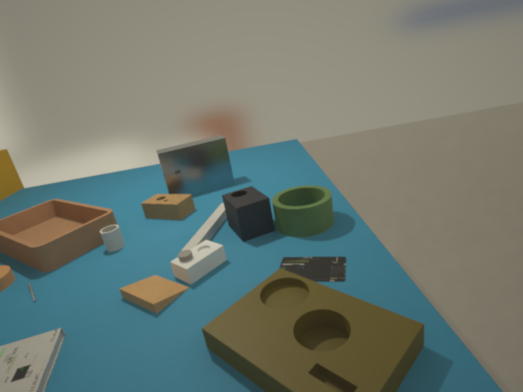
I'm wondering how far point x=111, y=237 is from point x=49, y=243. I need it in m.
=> 0.091
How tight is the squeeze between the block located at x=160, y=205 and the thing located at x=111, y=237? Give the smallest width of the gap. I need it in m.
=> 0.094
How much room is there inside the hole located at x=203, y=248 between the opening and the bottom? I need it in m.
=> 0.004
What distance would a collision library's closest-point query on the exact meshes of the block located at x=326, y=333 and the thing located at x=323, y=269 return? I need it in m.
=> 0.008
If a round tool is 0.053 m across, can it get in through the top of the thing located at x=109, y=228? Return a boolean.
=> False
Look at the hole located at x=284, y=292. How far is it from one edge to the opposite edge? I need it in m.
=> 0.053
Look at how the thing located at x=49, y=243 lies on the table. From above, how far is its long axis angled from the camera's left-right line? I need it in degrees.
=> 35
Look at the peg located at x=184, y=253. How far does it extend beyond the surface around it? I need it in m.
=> 0.008
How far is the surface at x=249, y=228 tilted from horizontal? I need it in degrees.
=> 90
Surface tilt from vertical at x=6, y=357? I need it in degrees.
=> 90
